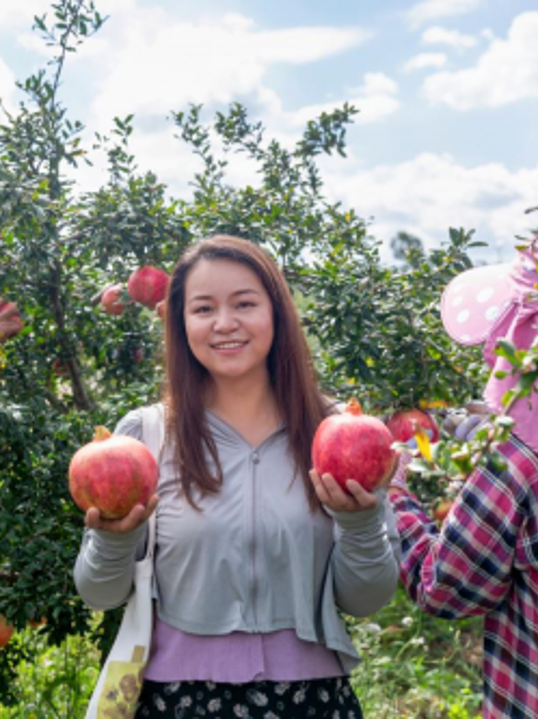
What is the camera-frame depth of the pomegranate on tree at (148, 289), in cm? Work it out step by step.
Edge pixels: (127, 279), (165, 295)
Physical size across the line of sight ≈ 13.5 cm
Size in the image = √((165 - 127)² + (295 - 279)²) = 41 px
Focal length ≈ 820 px
Distance = focal length · physical size / size in the image = 820 · 13.5 / 41 = 270.0 cm
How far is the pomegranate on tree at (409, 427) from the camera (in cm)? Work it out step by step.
Edge pixels: (387, 426), (436, 424)
Physical size across the line of sight ≈ 13.6 cm
Size in the image = √((436 - 387)² + (426 - 424)²) = 49 px
Distance = focal length · physical size / size in the image = 820 · 13.6 / 49 = 227.6 cm
